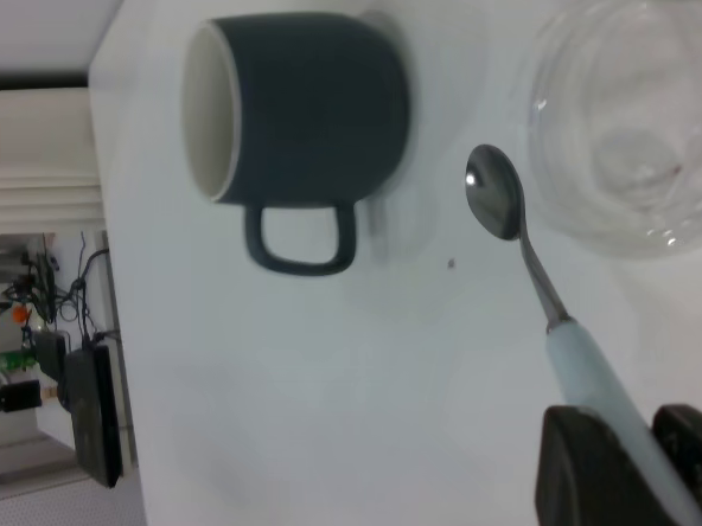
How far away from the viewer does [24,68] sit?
86.7cm

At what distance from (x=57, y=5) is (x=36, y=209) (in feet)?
0.846

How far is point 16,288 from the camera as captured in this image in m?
1.980

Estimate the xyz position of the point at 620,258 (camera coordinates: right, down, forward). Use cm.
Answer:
(9.1, -0.1, 24.8)

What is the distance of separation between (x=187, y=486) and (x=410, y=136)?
0.508 metres

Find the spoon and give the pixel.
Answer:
(522, 237)

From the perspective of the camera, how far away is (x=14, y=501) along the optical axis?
102.69 inches

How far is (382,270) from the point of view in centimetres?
37.5

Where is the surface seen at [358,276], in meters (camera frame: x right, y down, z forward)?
(0.004, 0.008, 0.395)

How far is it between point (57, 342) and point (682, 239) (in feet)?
5.783

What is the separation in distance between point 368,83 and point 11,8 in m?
0.563

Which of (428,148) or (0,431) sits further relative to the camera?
(0,431)

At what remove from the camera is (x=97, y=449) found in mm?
1336

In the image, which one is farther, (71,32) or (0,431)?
(0,431)

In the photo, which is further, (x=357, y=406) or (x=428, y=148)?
(x=357, y=406)

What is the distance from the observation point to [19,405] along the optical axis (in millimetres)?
2224

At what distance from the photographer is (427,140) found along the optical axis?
13.08 inches

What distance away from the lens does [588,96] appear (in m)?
0.253
